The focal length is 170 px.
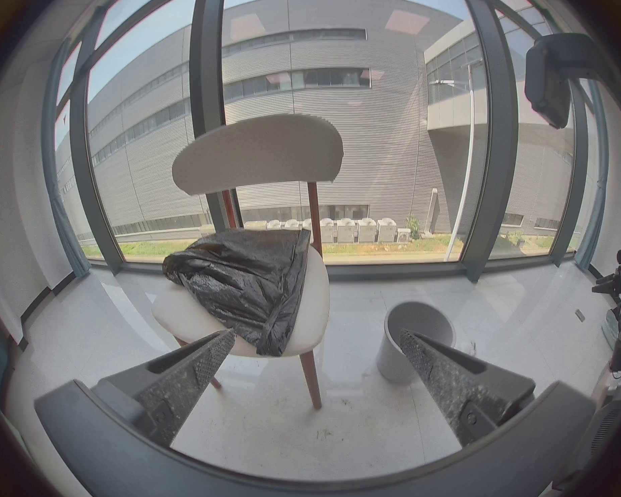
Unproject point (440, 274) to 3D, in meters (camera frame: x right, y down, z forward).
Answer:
(0.814, 0.165, 0.934)

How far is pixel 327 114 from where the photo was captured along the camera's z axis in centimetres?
65.8

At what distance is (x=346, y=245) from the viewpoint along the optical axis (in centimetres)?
97.8

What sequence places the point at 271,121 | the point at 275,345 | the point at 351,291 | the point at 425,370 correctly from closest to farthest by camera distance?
the point at 425,370 < the point at 275,345 < the point at 271,121 < the point at 351,291

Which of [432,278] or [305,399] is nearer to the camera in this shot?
[305,399]

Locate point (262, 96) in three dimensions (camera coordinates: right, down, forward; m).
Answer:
(-0.222, -0.694, 0.627)

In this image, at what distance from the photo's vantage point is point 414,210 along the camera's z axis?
845mm

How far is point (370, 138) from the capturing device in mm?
695

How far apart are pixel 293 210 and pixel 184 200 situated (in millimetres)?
659

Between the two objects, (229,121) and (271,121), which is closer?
(271,121)

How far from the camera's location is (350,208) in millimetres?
870

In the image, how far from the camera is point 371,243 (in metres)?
0.96

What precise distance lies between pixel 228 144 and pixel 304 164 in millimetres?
198

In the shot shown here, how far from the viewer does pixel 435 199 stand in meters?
0.80

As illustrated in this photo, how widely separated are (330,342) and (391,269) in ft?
1.87

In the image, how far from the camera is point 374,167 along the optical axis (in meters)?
0.76

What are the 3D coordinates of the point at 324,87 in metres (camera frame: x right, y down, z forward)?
(0.059, -0.706, 0.591)

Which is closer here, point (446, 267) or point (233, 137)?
point (233, 137)

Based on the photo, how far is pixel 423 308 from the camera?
0.51 meters

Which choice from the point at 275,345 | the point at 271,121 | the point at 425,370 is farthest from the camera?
the point at 271,121

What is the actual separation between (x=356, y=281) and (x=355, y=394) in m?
0.60

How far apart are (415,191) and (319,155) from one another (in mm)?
695

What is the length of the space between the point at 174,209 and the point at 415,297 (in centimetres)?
148.8
